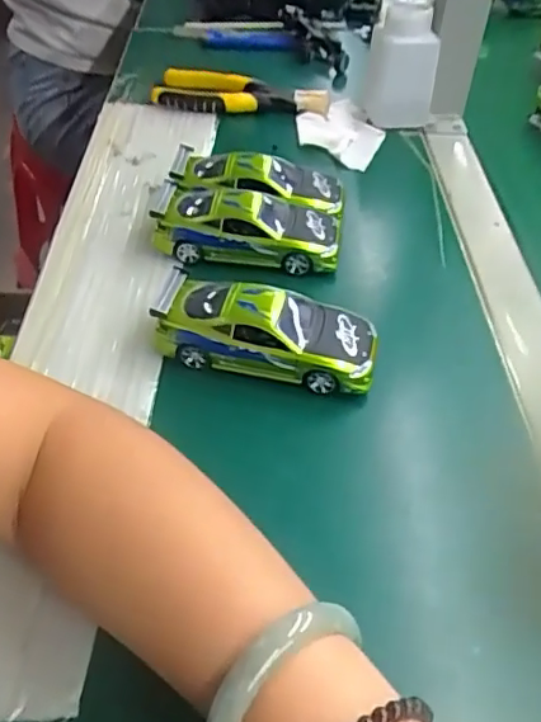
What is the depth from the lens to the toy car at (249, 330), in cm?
42.3
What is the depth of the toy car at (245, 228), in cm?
51.0
